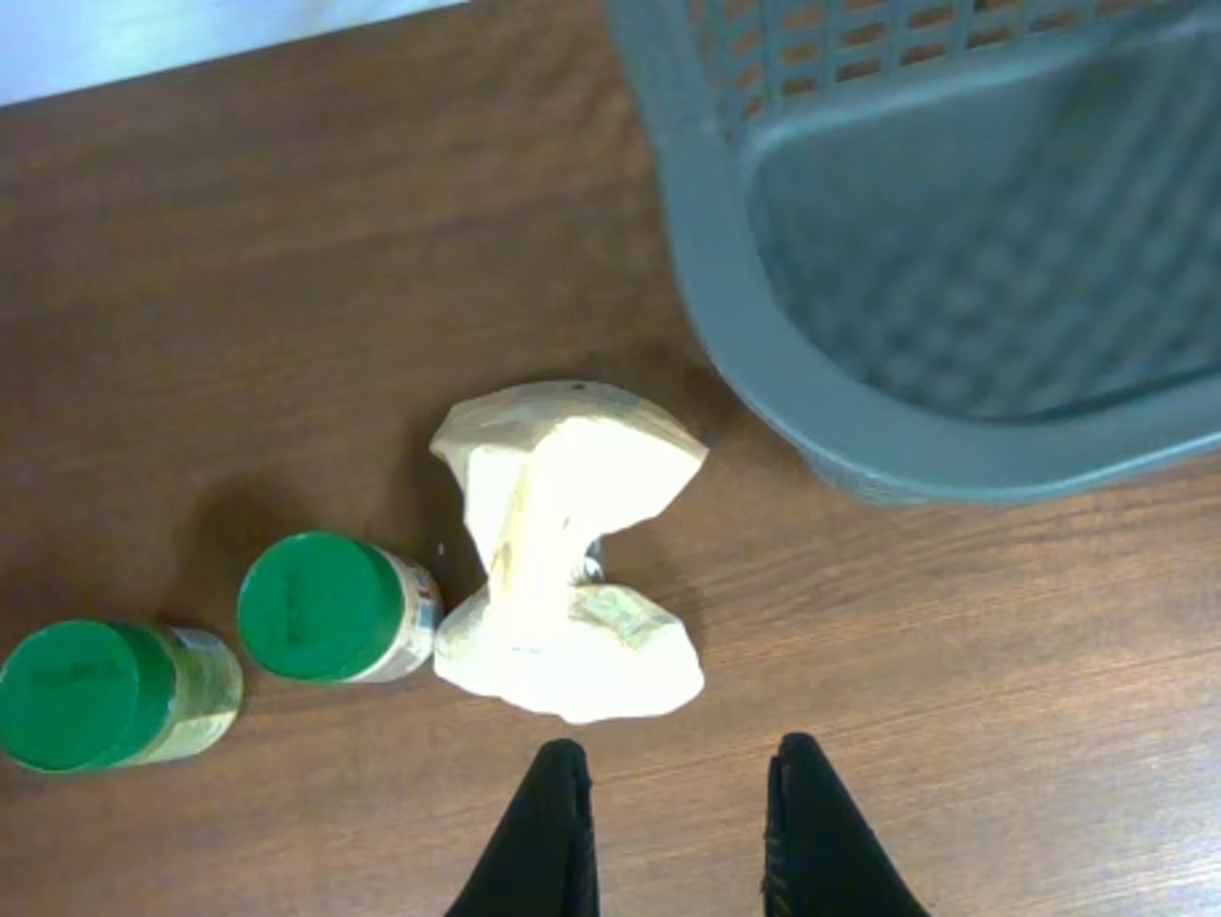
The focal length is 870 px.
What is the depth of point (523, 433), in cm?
41.1
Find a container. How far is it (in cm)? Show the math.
Pixel: (118, 691)
Opposite edges: (117, 625), (117, 766)
Span in pixels = 766 - 625 = 141 px
True span ≈ 6.1 cm
Depth = focal length * true span / span in pixels = 870 * 6.1 / 141 = 37.6 cm
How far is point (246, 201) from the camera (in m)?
0.521
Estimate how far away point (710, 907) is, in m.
0.423
